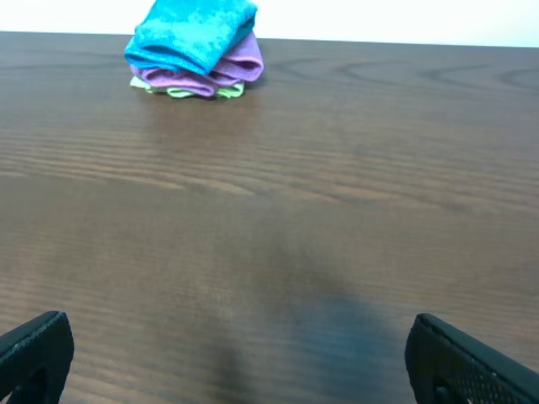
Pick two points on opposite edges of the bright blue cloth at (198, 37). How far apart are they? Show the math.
True size ≈ 12.1 cm
Endpoints: (134, 37), (243, 37)
Size in pixels = 243 - 134 = 109 px
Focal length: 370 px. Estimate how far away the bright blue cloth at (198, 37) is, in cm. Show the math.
Depth = focal length * true size / size in pixels = 370 * 12.1 / 109 = 41.1 cm
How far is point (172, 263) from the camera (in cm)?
27.3
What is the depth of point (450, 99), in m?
0.426
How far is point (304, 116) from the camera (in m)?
0.407
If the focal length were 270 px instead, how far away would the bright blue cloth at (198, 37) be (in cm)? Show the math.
Depth = focal length * true size / size in pixels = 270 * 12.1 / 109 = 30.0 cm
